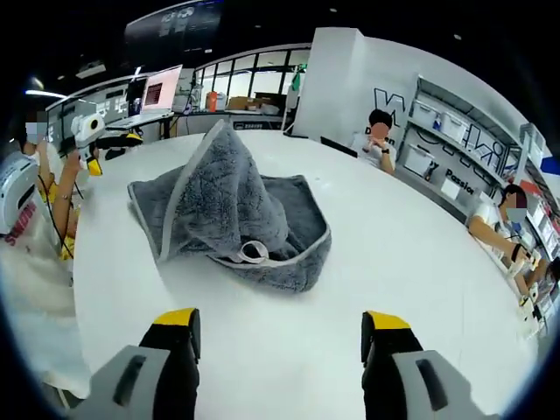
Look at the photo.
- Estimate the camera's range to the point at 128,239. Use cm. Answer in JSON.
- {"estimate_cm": 21.7}
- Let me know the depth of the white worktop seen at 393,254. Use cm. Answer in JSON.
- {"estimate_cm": 31.1}
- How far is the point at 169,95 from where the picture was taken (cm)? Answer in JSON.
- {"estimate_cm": 56.6}
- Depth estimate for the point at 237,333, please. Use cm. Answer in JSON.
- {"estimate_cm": 16.1}
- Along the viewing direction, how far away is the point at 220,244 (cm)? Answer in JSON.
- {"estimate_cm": 16.1}
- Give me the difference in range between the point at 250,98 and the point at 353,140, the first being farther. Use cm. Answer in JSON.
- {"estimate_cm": 104.6}
